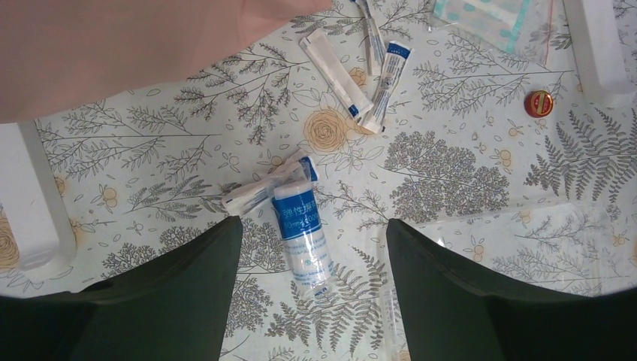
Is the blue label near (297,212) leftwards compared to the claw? yes
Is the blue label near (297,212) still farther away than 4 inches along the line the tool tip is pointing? no
